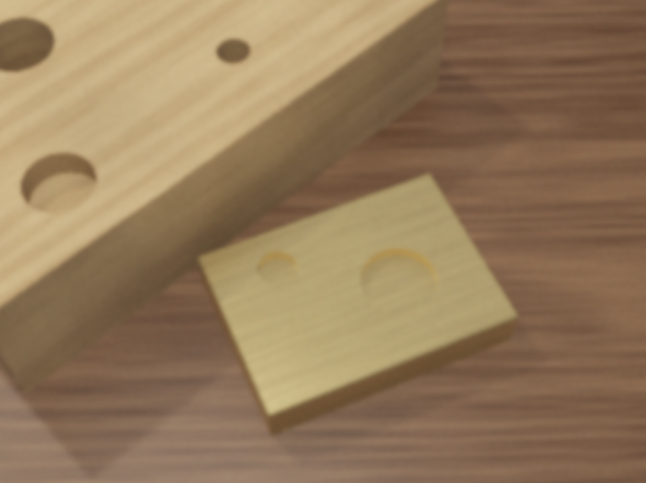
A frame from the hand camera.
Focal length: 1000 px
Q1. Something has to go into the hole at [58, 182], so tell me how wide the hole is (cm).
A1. 2.3

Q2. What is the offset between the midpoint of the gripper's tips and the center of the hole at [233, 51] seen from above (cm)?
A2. 22.2

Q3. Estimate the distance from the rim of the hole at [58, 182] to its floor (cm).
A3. 1.0

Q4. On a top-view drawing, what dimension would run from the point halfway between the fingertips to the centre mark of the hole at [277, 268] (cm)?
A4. 15.7

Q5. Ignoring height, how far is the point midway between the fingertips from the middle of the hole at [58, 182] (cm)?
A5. 18.5

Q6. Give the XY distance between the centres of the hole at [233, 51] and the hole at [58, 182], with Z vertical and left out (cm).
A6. 7.3

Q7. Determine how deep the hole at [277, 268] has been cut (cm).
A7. 0.4

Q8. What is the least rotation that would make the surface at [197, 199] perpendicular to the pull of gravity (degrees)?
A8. 90

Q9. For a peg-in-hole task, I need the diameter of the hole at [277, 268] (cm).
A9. 1.3

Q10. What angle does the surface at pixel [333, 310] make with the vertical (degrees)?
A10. 90

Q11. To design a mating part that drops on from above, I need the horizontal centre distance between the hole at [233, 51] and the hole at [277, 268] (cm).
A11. 6.5

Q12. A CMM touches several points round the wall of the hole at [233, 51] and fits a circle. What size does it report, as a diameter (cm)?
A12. 1.2

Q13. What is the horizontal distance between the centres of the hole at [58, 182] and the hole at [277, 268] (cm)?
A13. 6.6

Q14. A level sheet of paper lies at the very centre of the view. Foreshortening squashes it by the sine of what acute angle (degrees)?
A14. 56

